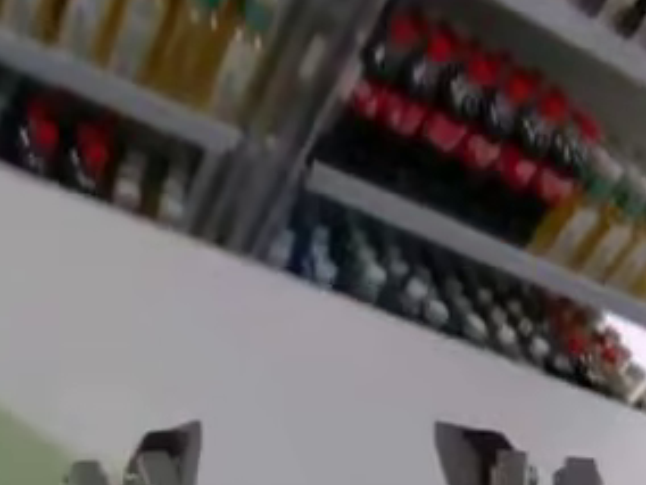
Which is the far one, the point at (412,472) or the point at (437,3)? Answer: the point at (437,3)
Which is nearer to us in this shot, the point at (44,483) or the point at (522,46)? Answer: the point at (44,483)
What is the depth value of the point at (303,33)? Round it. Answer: 97 cm
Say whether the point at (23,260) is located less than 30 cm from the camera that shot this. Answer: nope
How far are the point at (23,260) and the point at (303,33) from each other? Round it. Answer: 62 cm
